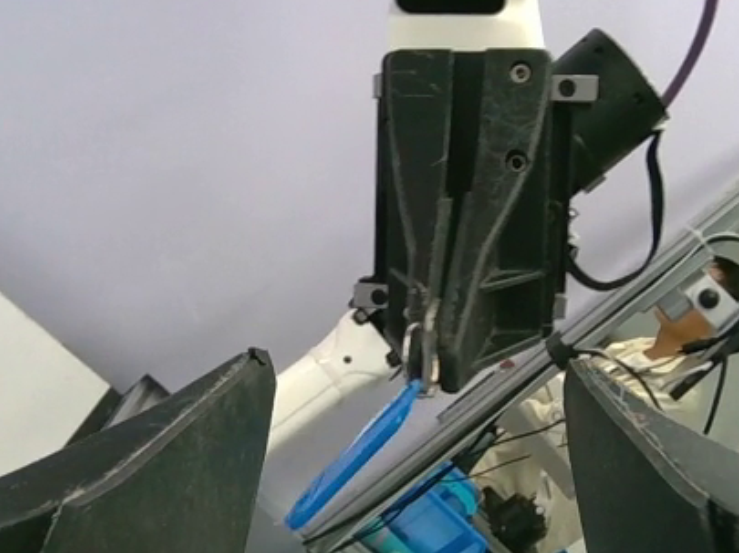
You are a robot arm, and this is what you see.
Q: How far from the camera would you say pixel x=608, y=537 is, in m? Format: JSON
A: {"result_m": 0.105}
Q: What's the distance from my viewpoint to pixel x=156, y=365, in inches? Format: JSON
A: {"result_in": 33.7}
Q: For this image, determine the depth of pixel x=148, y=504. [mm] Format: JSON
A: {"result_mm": 92}
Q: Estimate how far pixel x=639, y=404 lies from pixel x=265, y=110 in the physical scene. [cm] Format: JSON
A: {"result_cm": 69.6}
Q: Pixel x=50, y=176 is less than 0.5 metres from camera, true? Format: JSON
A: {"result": false}
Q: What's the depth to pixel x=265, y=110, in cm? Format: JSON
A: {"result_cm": 76.1}
